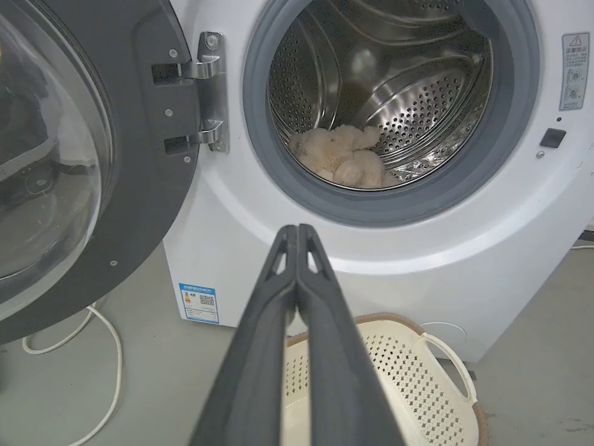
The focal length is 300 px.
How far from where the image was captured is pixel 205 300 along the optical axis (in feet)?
1.92

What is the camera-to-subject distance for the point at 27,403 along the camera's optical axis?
0.52 meters

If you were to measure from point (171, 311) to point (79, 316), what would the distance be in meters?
0.19

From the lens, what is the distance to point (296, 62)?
0.64 meters

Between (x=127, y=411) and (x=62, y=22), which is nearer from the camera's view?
(x=62, y=22)

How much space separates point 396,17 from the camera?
0.60 meters

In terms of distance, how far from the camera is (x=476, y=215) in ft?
1.38

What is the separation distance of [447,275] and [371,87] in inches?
18.51

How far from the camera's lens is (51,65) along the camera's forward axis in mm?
235

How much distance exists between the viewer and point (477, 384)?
59.2cm

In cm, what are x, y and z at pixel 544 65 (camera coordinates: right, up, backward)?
(26.7, 17.0, -30.4)

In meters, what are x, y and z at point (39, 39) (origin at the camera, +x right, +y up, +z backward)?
(-0.199, 0.141, -0.224)

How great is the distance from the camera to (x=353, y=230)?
1.527ft

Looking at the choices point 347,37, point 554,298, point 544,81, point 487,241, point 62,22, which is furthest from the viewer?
point 554,298

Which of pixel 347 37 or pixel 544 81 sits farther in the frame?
pixel 347 37

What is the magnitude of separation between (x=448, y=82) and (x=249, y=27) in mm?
541

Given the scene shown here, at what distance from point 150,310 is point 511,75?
76.4 cm

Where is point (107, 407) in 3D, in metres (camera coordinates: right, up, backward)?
(-0.328, -0.318, -0.522)

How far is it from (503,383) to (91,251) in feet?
2.50

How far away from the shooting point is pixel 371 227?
0.46 m

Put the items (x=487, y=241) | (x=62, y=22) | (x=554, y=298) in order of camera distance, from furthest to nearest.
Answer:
(x=554, y=298), (x=487, y=241), (x=62, y=22)

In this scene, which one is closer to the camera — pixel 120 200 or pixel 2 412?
pixel 120 200

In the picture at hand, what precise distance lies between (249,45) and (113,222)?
0.25 meters
